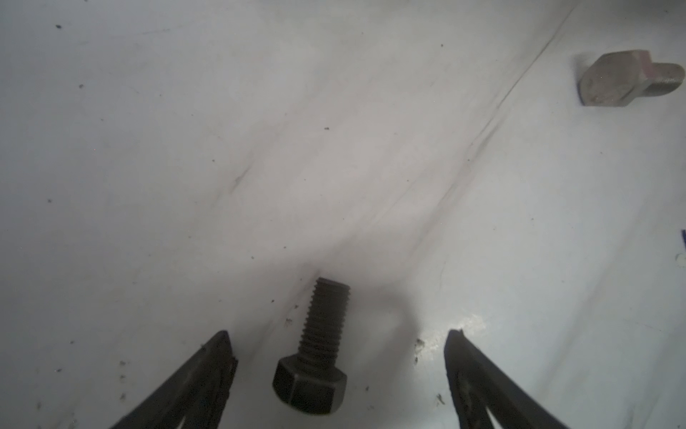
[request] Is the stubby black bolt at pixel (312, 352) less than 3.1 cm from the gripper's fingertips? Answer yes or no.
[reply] yes
